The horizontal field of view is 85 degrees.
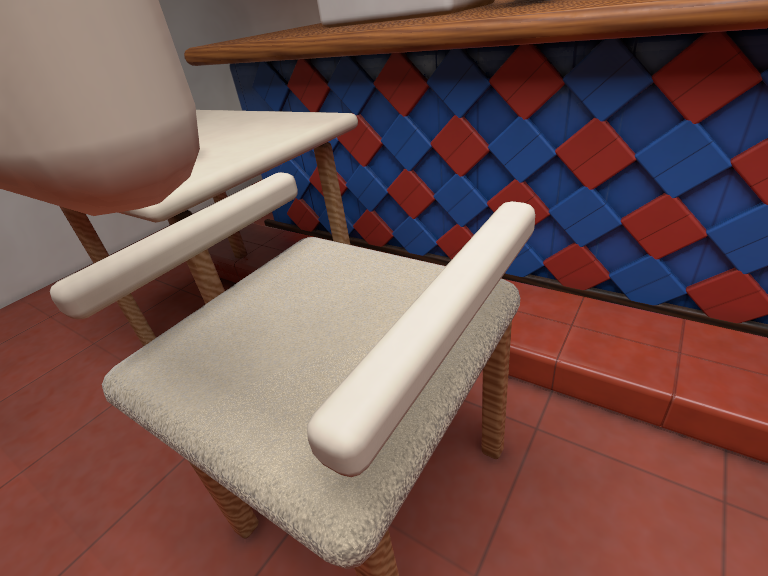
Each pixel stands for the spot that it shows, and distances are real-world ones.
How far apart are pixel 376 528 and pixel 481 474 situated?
2.306ft

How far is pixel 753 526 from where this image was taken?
2.978 ft

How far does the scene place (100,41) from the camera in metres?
0.161

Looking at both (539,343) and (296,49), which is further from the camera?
(296,49)

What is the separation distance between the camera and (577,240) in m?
1.392

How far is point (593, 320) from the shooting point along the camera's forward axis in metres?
1.306

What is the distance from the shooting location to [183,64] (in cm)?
254.2

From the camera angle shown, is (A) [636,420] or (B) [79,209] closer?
(B) [79,209]

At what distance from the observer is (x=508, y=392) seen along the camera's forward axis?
1.281 m

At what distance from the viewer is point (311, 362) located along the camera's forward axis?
651 mm

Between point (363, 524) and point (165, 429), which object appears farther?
point (165, 429)

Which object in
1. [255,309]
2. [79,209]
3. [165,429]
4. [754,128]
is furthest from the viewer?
[754,128]

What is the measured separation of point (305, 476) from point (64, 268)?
2.427 m

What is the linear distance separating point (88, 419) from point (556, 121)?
176.6 cm

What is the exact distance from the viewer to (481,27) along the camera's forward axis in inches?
44.17

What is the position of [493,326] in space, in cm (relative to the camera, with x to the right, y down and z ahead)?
(17.9, 6.3, 69.0)

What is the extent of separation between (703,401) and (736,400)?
0.240 ft

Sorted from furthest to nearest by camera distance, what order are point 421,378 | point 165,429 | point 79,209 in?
1. point 165,429
2. point 421,378
3. point 79,209

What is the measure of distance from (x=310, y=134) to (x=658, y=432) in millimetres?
1227

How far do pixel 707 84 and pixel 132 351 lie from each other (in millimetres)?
2031

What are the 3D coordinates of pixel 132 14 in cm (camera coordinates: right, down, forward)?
(-10.1, -11.0, 16.9)

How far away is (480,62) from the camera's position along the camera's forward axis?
4.198 feet

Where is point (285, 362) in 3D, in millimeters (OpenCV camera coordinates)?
(-154, 116, 658)
